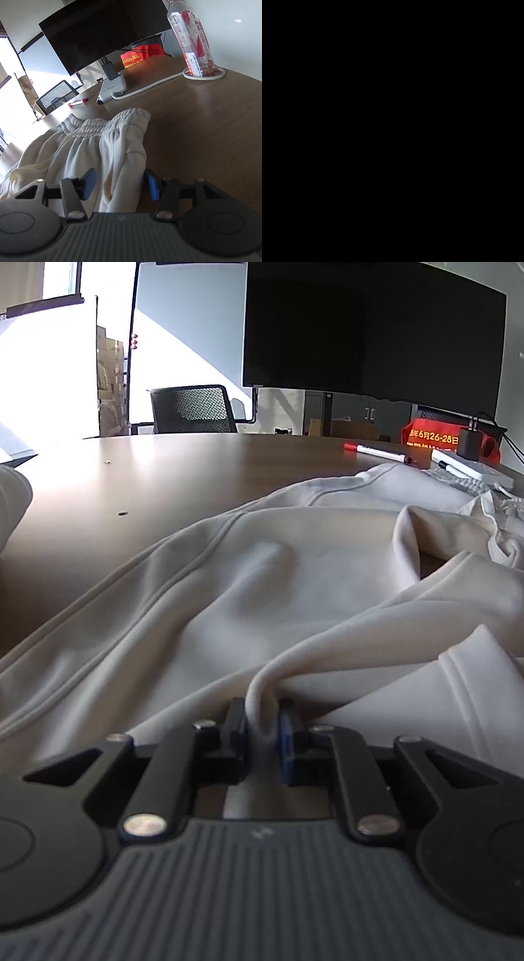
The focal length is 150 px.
[request] camera to point (38, 46) distance pls
I need it in m. Format: JSON
[reply] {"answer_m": 1.29}
[request] Relative to point (131, 97), how far back does point (124, 43) sit, in m? Format: JSON
[reply] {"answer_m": 1.01}
[request] From this vantage point, how far off is point (135, 8), in m? Format: JSON
[reply] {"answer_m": 1.16}
[request] How far back from the lens is point (35, 113), in m? Format: JSON
[reply] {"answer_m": 1.59}
[request] Is point (6, 59) more in the foreground than point (212, 28)? Format: JSON
[reply] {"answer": false}
